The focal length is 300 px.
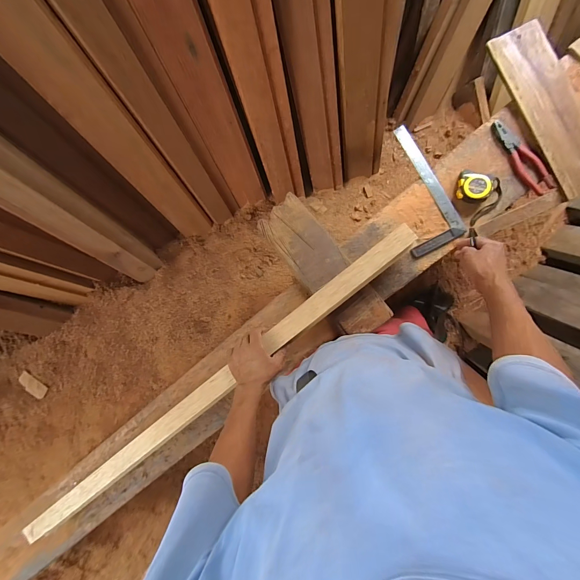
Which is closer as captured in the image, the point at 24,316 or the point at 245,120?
the point at 245,120

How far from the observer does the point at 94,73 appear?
0.523 metres

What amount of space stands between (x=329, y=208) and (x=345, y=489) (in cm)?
89.9

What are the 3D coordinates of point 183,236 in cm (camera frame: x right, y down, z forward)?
(-36.6, -18.3, 102.9)

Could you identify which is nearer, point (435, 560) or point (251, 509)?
point (435, 560)

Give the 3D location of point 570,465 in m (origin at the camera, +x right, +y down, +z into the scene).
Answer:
(0.193, 0.121, 0.206)

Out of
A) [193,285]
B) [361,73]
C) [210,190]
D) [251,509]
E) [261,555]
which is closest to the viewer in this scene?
[261,555]

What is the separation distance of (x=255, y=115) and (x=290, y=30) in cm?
17.2

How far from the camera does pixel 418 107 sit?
1.026 m

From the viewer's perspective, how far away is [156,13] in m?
0.499

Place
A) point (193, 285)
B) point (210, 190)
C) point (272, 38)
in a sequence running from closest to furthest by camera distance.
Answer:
1. point (272, 38)
2. point (210, 190)
3. point (193, 285)

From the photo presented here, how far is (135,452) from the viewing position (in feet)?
2.323

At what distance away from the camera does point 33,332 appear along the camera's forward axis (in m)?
0.937

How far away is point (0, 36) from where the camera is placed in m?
0.431

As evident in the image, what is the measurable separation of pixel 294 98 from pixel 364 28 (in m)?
0.192

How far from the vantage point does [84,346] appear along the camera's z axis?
0.933 meters

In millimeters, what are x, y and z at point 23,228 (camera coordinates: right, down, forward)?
(-689, -159, 775)

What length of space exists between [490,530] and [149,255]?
101.4 centimetres

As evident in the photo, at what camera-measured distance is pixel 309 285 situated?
2.433ft

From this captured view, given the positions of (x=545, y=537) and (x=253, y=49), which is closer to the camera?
(x=545, y=537)

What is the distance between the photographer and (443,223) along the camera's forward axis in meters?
0.700

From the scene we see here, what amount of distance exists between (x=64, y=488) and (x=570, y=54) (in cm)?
162.8

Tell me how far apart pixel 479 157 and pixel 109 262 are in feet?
3.239
